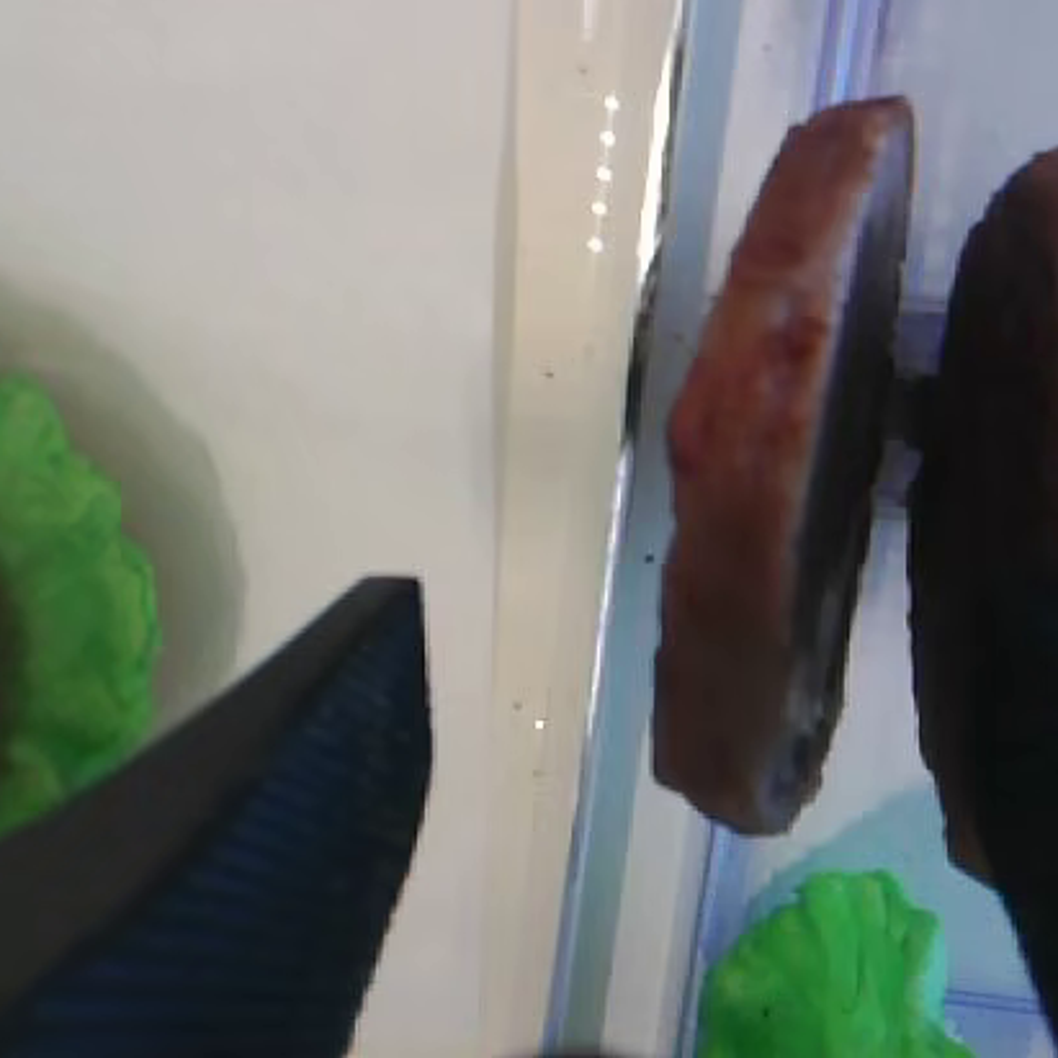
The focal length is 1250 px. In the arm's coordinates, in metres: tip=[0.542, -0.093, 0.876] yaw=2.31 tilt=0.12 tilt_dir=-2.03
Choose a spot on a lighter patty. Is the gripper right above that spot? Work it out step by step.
Lighter patty: at (765, 547)
Where the gripper would land: (700, 658)
Error right in the picture ≈ 0.006 m
Error up in the picture ≈ 0.014 m
Picture right, in the arm's axes = (cos(yaw), sin(yaw)) = (cos(2.31), sin(2.31)) = (-0.674, 0.739)
Picture up, in the arm's axes = (-sin(yaw), cos(yaw)) = (-0.739, -0.674)
Move = error right * picture right + error up * picture up = 0.006 * (-0.674, 0.739) + 0.014 * (-0.739, -0.674) = (-0.014, -0.005) m
Target = tip + move = (0.542, -0.093) + (-0.014, -0.005) = (0.528, -0.098) m
Distance to move = sqrt((-0.014)^2 + (-0.005)^2) = 0.015 m
Lined up (within 0.02 m)? 0.015 < 0.02, so yes
